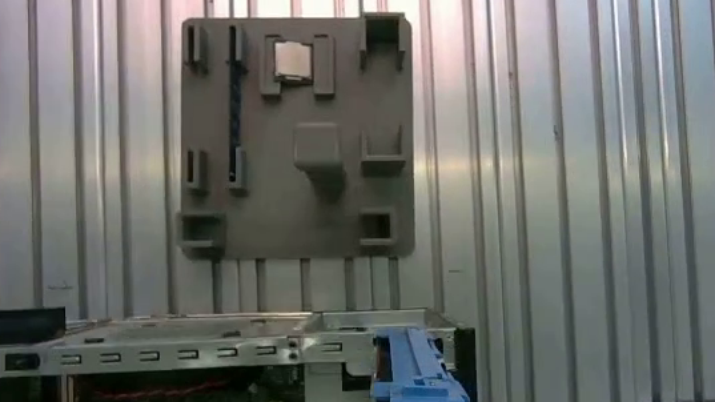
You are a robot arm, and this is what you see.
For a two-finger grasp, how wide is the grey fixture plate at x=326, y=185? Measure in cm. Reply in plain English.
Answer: The true width of the grey fixture plate at x=326, y=185 is 20.7 cm.
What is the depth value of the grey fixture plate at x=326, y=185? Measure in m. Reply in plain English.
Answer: In camera coordinates, the grey fixture plate at x=326, y=185 has a depth of 0.469 m.
